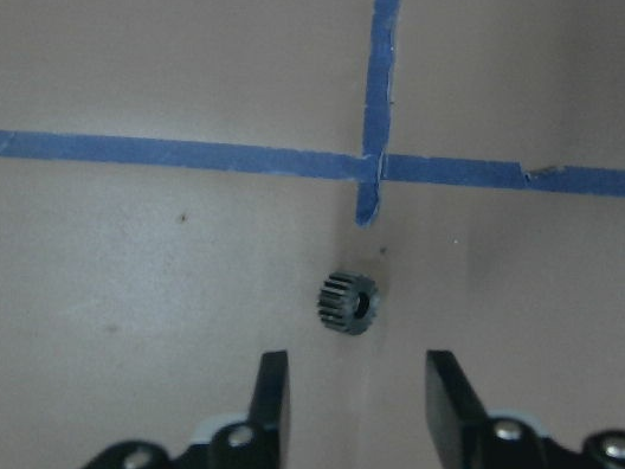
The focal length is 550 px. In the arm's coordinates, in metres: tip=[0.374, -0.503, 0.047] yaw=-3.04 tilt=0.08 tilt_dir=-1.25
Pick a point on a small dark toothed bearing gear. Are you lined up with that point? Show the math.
Small dark toothed bearing gear: pixel (349, 297)
Spot straight below the gripper: (350, 337)
Error right in the image: about 0.000 m
Error up in the image: about 0.015 m
Image right, in the arm's axes = (cos(yaw), sin(yaw)) = (cos(-3.04), sin(-3.04)) = (-0.995, -0.101)
Image up, in the arm's axes = (-sin(yaw), cos(yaw)) = (0.101, -0.995)
Move = error right * image right + error up * image up = 0.000 * (-0.995, -0.101) + 0.015 * (0.101, -0.995) = (0.002, -0.015) m
Target = tip + move = (0.374, -0.503) + (0.002, -0.015) = (0.376, -0.518) m
Distance to move = sqrt(0.002^2 + (-0.015)^2) = 0.015 m
Lined up (within 0.02 m)? 0.015 < 0.02, so yes
